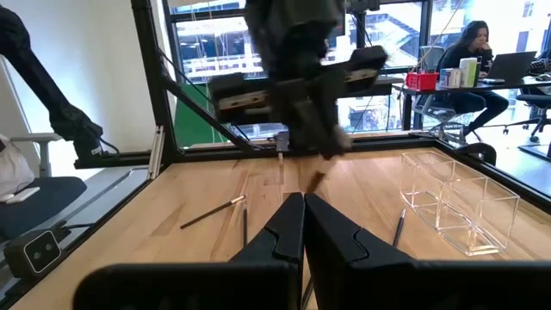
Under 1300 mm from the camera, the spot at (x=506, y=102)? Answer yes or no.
No
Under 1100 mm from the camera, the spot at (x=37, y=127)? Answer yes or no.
No
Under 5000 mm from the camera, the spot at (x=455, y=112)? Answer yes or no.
Yes
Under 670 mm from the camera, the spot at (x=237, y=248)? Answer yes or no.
Yes
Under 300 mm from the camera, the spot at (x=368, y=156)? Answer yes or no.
No
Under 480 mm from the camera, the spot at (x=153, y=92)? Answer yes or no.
No
